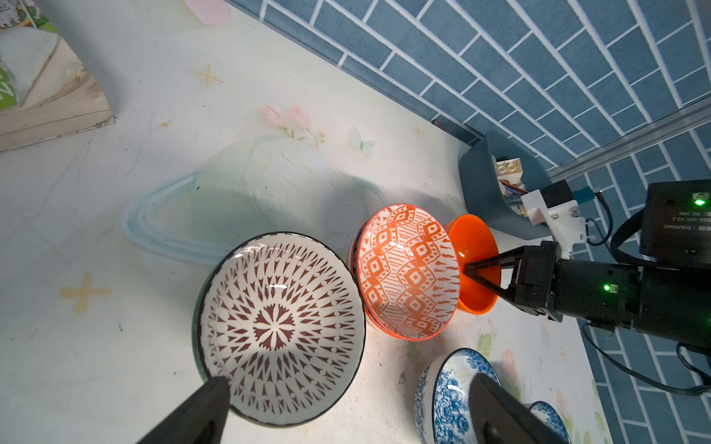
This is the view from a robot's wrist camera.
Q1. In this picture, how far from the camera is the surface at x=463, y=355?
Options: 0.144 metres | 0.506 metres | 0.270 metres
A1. 0.270 metres

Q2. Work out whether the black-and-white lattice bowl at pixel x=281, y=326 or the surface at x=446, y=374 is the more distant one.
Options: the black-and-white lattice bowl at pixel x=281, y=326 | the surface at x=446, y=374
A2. the surface at x=446, y=374

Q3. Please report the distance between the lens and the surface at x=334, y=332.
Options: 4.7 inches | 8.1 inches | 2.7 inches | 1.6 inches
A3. 8.1 inches

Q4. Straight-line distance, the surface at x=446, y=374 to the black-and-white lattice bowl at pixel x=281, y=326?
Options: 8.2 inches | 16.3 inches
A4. 8.2 inches

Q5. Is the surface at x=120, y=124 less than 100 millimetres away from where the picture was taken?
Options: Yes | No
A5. No

